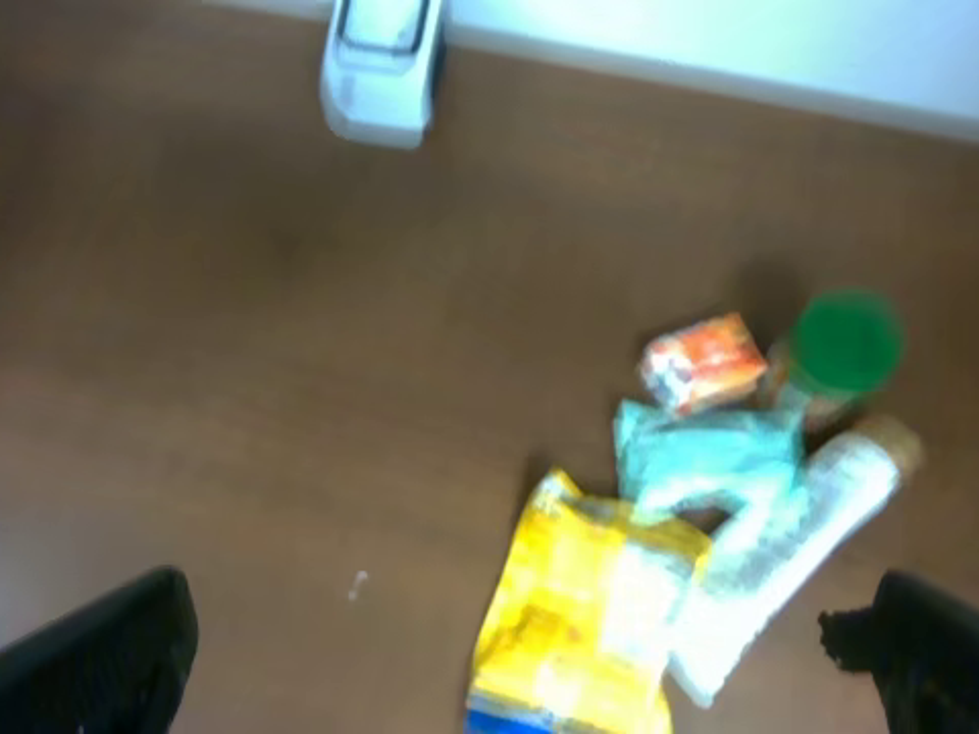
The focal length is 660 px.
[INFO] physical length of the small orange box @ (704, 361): 3.4 inches.
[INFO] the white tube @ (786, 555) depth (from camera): 16.5 inches.
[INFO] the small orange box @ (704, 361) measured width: 2.4 inches.
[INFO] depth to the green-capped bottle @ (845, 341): 16.8 inches.
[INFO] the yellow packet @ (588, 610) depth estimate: 16.7 inches.
